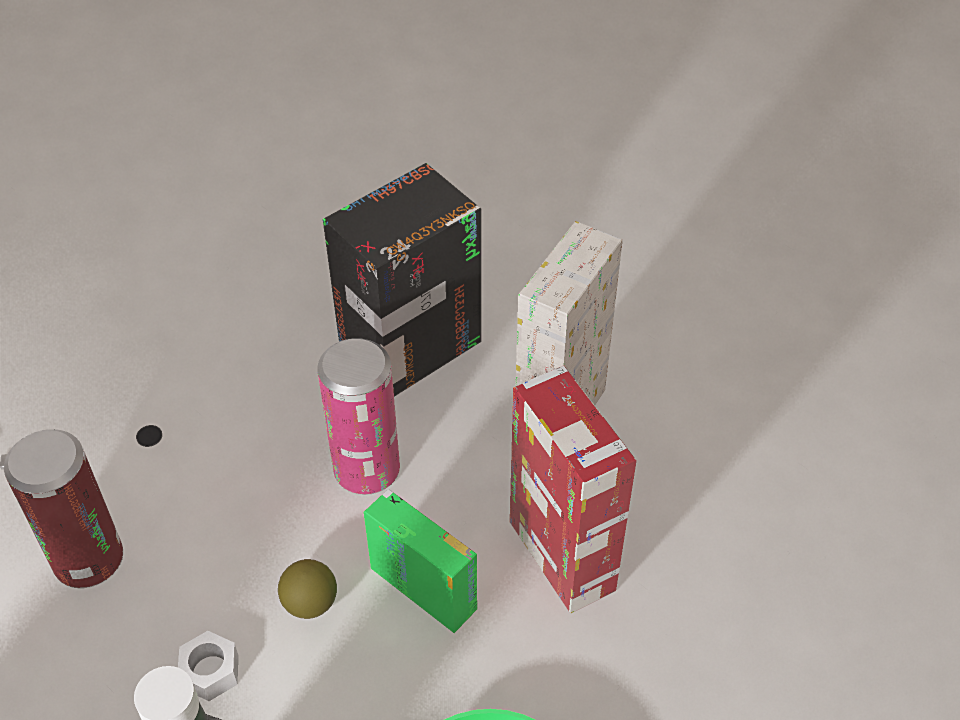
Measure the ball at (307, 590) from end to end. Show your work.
Real size ≈ 4.2 cm
Endpoints: (307, 559), (307, 618)
Apparent size = 618 − 559 = 59 px
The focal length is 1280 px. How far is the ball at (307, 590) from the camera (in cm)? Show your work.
Distance from the camera = focal length × real size ÷ apparent size = 1280 × 4.2 ÷ 59 = 91.1 cm
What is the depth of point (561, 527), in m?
0.881
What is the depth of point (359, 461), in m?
0.966
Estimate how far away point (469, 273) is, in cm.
102.9
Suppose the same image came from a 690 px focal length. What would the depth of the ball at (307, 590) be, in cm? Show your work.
Distance from the camera = focal length × real size ÷ apparent size = 690 × 4.2 ÷ 59 = 49.1 cm
